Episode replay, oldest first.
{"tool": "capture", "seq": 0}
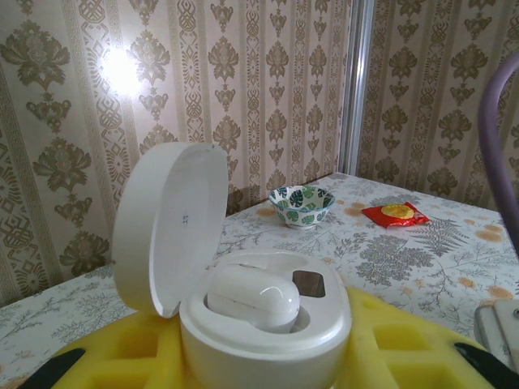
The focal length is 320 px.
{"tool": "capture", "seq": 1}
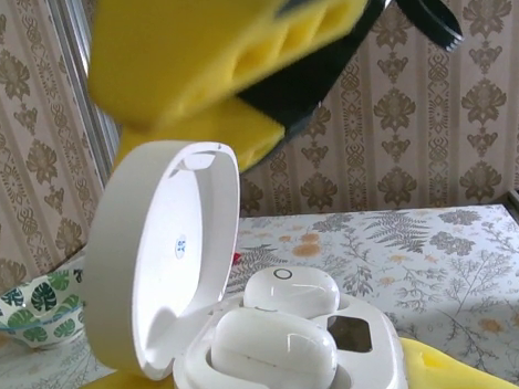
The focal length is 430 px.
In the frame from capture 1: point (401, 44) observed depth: 0.677m
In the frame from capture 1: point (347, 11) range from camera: 0.098m
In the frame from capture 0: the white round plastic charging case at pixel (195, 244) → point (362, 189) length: 0.730m
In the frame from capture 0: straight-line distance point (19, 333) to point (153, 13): 0.446m
